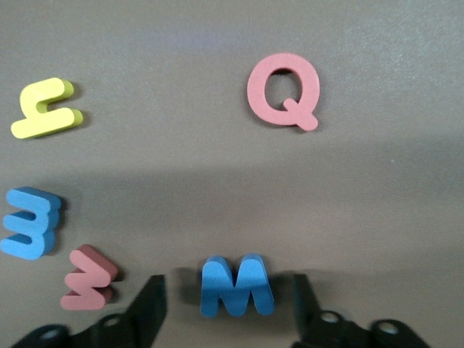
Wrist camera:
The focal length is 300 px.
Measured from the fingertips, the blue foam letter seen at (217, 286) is 1.9 cm away.
